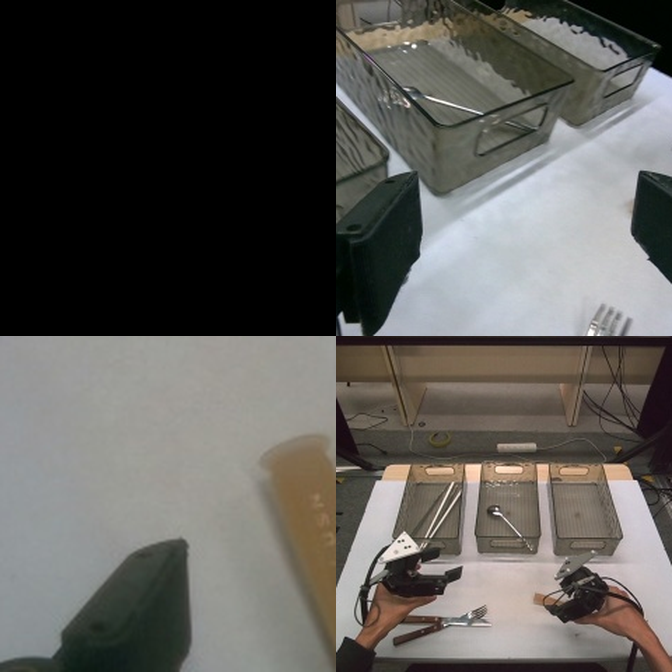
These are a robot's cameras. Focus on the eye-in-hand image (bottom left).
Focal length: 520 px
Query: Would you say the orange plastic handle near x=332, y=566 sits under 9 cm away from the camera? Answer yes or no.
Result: no
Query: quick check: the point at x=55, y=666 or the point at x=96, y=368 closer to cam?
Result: the point at x=55, y=666
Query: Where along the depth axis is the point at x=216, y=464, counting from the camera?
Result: 16.0 cm
